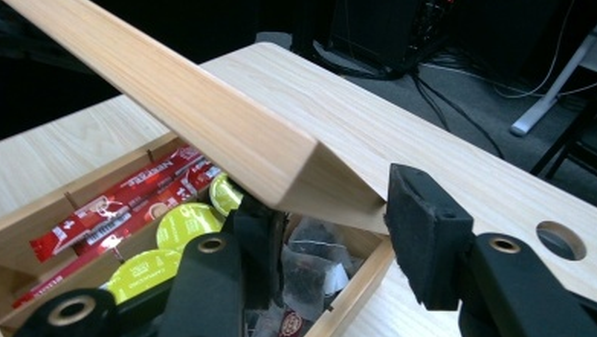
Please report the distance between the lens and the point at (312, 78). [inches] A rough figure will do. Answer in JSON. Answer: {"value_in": 22}
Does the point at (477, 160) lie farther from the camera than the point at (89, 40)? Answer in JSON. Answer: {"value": true}
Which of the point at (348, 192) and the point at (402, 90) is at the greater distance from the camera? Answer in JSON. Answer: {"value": "point at (402, 90)"}
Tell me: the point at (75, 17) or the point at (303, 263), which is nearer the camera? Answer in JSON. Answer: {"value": "point at (75, 17)"}
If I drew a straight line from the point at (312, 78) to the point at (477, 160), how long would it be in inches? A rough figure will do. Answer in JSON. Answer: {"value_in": 11}
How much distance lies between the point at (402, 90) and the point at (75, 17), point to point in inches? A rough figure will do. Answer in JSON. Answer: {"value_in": 70}
